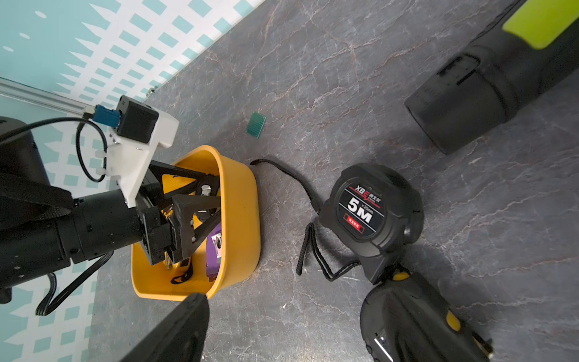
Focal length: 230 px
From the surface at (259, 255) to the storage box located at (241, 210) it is 6.2 cm.
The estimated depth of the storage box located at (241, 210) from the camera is 26.0 cm.
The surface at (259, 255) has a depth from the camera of 28.2 cm.
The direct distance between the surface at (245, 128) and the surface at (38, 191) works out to 21.9 cm.
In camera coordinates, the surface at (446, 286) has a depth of 16.2 cm.
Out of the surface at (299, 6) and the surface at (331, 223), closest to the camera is the surface at (331, 223).
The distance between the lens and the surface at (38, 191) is 18.9 cm.
